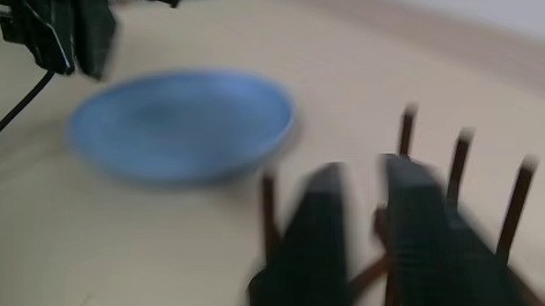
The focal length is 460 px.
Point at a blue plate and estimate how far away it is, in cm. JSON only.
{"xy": [243, 126], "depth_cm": 43.3}
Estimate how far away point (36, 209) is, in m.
0.319
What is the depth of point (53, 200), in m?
0.328
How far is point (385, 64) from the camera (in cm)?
59.4
